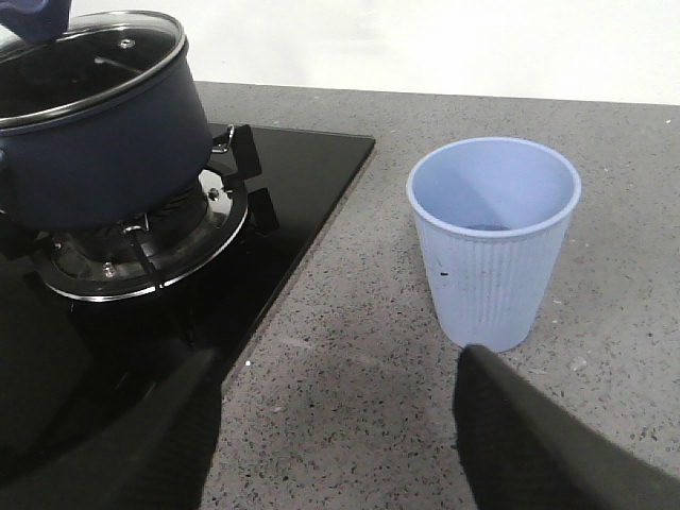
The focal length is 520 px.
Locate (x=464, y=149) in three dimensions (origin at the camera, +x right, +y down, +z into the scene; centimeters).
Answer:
(6.8, -5.3, 29.2)

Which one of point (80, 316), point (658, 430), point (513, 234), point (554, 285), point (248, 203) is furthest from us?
point (248, 203)

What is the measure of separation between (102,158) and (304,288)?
0.16 meters

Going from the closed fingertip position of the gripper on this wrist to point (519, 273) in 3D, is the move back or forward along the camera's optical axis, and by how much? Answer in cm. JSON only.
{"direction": "forward", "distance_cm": 13.5}

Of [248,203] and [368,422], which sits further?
[248,203]

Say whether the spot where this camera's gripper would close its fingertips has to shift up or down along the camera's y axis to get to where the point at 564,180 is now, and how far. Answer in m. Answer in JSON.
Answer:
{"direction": "up", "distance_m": 0.064}

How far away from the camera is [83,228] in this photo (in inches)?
13.66

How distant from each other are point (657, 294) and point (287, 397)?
23.7 centimetres

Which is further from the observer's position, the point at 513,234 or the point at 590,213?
the point at 590,213

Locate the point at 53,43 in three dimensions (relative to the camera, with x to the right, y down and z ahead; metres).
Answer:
(-0.197, -0.136, 0.356)

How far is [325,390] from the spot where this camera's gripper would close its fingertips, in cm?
20.1

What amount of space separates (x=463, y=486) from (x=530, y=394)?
194 mm

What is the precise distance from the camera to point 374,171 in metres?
0.47

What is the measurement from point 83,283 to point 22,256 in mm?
78

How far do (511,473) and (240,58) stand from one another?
609 millimetres

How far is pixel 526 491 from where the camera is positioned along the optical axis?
0.08m

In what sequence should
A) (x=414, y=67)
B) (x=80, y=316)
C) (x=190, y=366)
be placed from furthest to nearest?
(x=414, y=67) → (x=80, y=316) → (x=190, y=366)

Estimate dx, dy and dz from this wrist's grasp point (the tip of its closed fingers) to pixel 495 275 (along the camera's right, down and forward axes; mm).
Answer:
(73, -16, 136)

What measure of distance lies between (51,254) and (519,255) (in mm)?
362

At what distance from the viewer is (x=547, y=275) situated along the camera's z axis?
0.898 feet

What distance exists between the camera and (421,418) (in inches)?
11.38

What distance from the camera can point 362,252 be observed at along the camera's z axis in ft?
1.30

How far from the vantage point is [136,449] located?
0.07 m

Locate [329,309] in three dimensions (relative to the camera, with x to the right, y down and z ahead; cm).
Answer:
(-1.0, 4.5, 35.7)

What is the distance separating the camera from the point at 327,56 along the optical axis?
1.895 feet

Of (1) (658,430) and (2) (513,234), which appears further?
(1) (658,430)

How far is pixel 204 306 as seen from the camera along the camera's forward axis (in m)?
0.37
